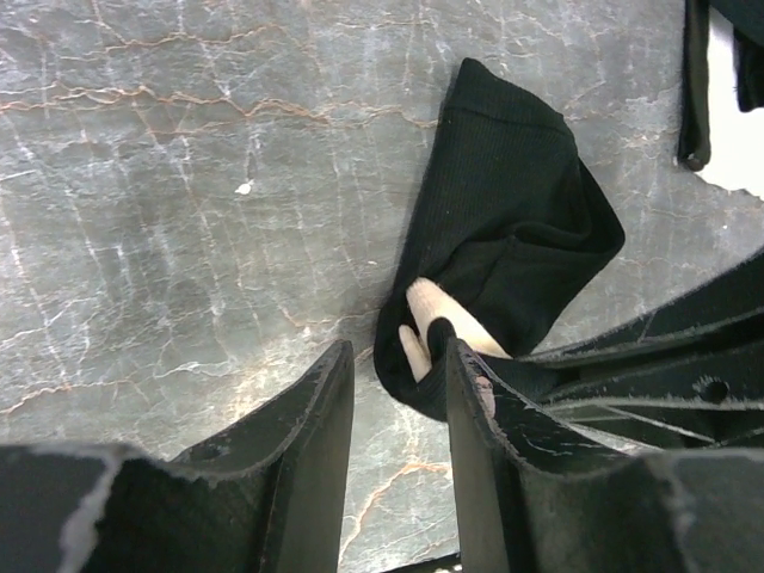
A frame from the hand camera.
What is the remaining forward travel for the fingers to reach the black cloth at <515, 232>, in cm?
Something like 8.6 centimetres.
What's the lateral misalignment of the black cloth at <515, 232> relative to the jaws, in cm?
For the black cloth at <515, 232>: 5.2 centimetres to the right.
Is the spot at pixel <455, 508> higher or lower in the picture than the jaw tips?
In the picture, the spot at pixel <455, 508> appears lower than the jaw tips.
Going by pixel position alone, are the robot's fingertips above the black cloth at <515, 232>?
No.
